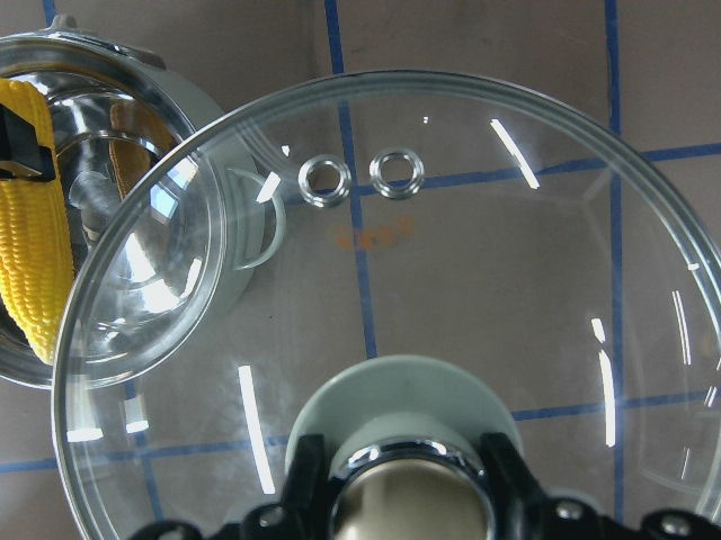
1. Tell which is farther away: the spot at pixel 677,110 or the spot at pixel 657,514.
The spot at pixel 677,110
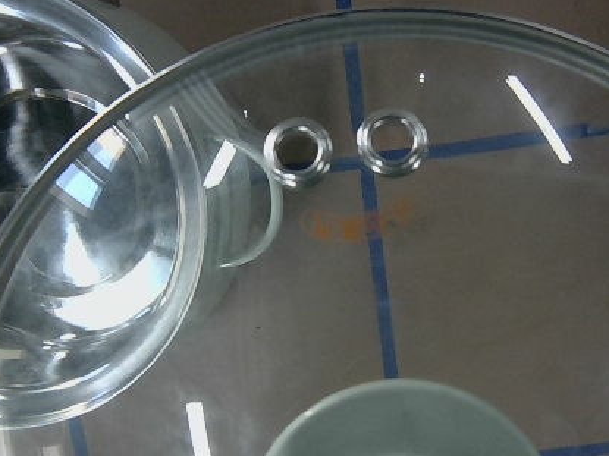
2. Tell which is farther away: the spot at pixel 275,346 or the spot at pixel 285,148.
The spot at pixel 275,346
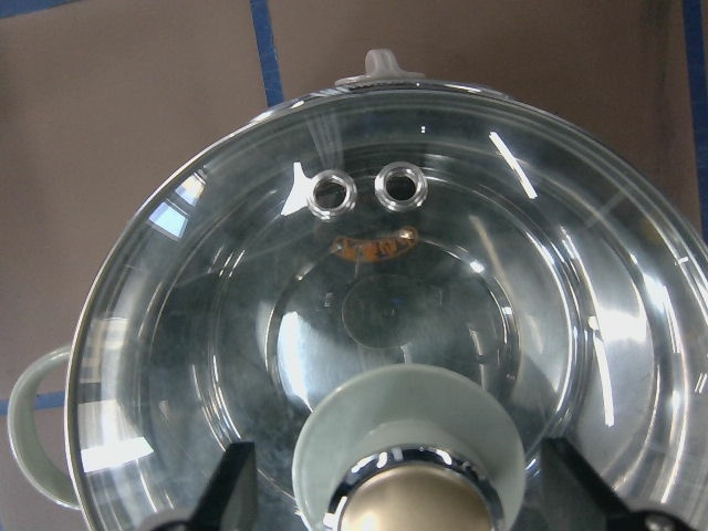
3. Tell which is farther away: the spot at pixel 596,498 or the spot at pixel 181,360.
The spot at pixel 181,360
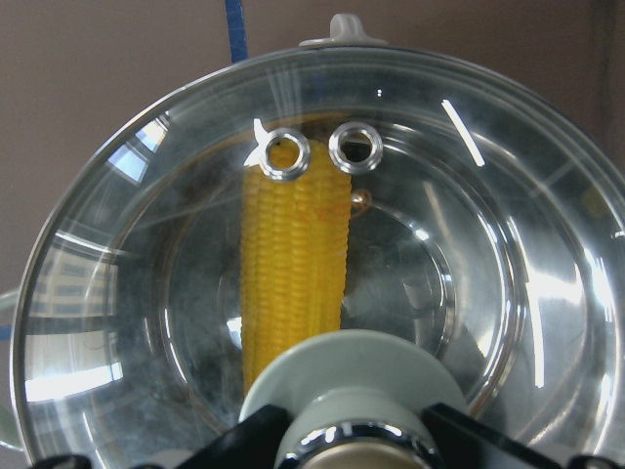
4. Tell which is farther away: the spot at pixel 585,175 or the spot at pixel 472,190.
The spot at pixel 472,190
